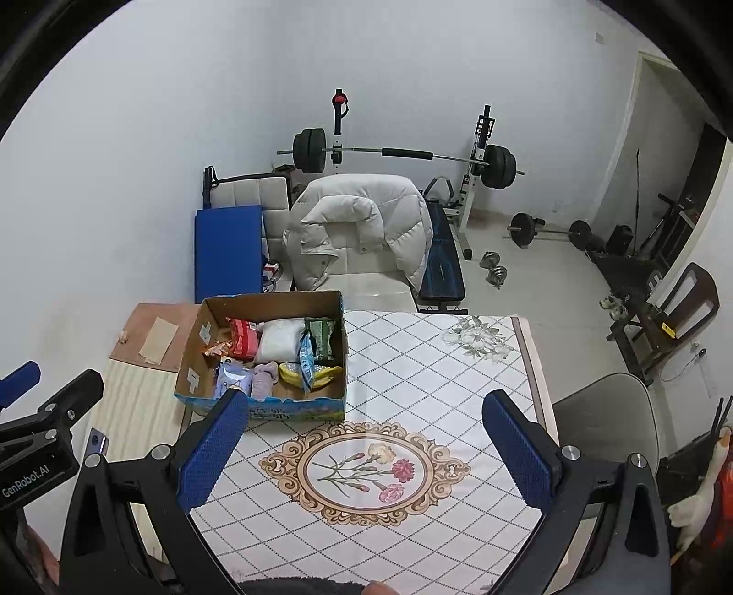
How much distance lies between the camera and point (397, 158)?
1908mm

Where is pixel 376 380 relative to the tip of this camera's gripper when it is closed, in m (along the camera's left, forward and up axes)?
(-0.026, 0.460, -0.111)

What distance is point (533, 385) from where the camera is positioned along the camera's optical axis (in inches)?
22.61

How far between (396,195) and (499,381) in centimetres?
73.2

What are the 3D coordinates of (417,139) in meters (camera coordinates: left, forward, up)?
(-0.399, 1.785, 1.267)

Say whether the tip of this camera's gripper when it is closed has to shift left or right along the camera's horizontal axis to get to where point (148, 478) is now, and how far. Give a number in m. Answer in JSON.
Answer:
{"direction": "left", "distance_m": 0.065}

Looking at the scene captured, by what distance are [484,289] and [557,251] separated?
1129mm

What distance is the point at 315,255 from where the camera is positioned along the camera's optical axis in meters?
1.060

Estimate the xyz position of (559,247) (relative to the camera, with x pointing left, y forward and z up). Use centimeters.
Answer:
(-185.8, 216.9, 60.3)

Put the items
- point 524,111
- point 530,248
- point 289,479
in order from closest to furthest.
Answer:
1. point 289,479
2. point 524,111
3. point 530,248

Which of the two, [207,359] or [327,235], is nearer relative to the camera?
[207,359]

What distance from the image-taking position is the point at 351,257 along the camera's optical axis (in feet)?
3.792

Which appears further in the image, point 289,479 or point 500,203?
point 500,203

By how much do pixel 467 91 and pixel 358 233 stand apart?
1.507 metres

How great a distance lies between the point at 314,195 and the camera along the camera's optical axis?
95.2 centimetres

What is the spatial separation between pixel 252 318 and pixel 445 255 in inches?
55.09

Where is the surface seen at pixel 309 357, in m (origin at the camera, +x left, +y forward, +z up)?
(0.107, 0.551, -0.093)

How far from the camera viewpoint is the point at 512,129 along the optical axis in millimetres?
1615

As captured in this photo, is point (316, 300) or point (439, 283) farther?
point (439, 283)

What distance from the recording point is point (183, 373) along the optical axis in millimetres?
471

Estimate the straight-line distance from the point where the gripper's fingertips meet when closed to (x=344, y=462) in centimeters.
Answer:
42.9

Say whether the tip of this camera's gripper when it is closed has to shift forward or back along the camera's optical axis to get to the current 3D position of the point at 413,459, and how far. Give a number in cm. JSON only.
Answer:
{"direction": "forward", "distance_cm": 35.2}

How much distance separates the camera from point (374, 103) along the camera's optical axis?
1579mm

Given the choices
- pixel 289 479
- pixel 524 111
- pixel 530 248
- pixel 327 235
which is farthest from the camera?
pixel 530 248

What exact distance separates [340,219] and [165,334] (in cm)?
71.1

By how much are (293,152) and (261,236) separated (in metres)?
0.843

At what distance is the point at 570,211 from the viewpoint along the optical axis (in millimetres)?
2103
